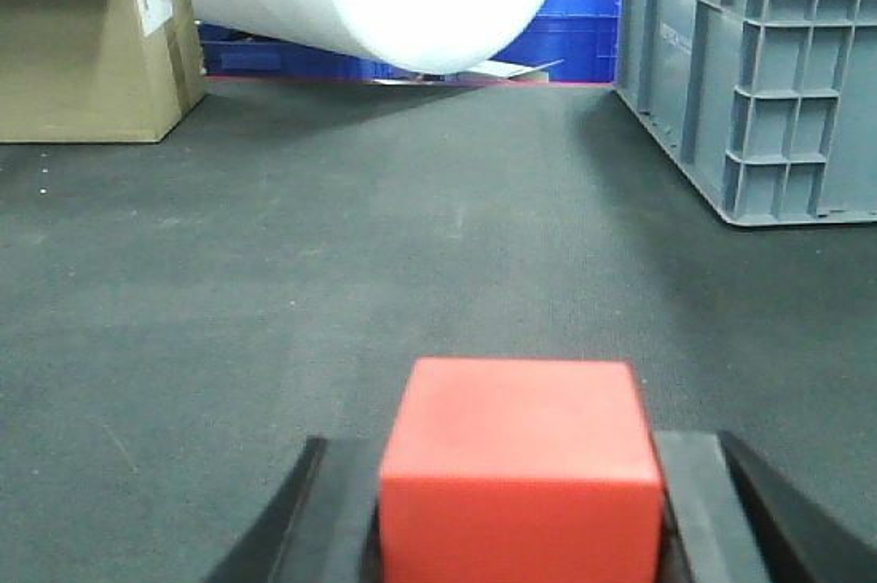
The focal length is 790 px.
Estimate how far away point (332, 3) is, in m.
1.054
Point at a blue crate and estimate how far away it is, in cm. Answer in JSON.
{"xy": [579, 40], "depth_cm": 160.2}
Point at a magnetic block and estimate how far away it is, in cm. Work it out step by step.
Position in the image: (522, 491)
Endpoints: (380, 520), (660, 520)
Apparent size = 660 − 380 = 280 px
Physical size ≈ 3.1 cm
Depth = focal length × physical size ÷ apparent size = 790 × 3.1 ÷ 280 = 8.7 cm
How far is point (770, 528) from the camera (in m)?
0.084
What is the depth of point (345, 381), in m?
0.560
